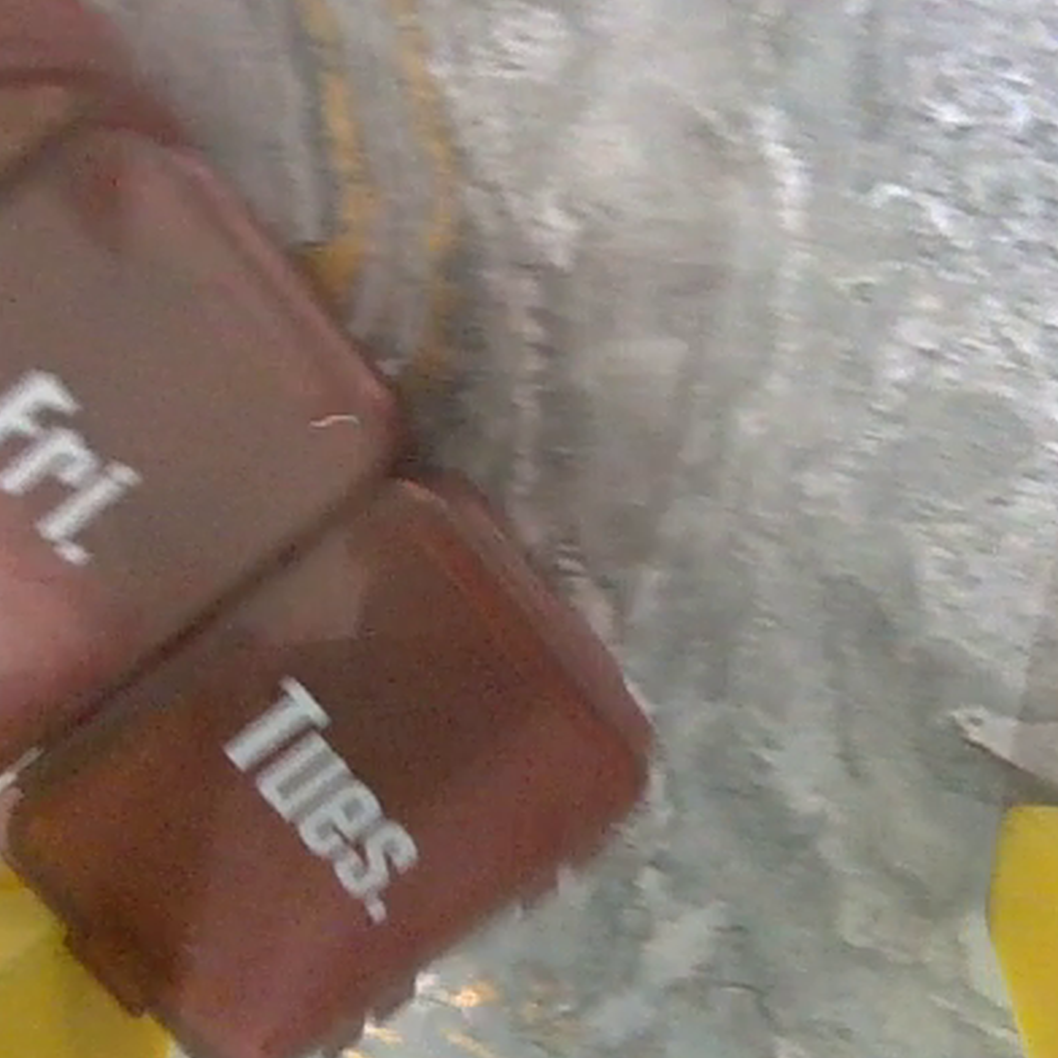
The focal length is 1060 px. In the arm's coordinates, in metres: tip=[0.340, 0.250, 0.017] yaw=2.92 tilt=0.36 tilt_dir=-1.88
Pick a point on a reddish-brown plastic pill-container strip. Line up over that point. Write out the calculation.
Reddish-brown plastic pill-container strip: at (379, 751)
Spot straight below the gripper: (594, 856)
Error right in the picture ≈ -0.015 m
Error up in the picture ≈ 0.019 m
Picture right, in the arm's axes = (cos(yaw), sin(yaw)) = (cos(2.92), sin(2.92)) = (-0.976, 0.220)
Picture up, in the arm's axes = (-sin(yaw), cos(yaw)) = (-0.220, -0.976)
Move = error right · picture right + error up · picture up = -0.015 · (-0.976, 0.220) + 0.019 · (-0.220, -0.976) = (0.010, -0.022) m
New position = tip + move = (0.340, 0.250) + (0.010, -0.022) = (0.350, 0.228) m
Distance to move = √(0.010² + (-0.022)²) = 0.024 m
Lined up before moving (within 0.02 m)? 0.024 ≥ 0.02, so no
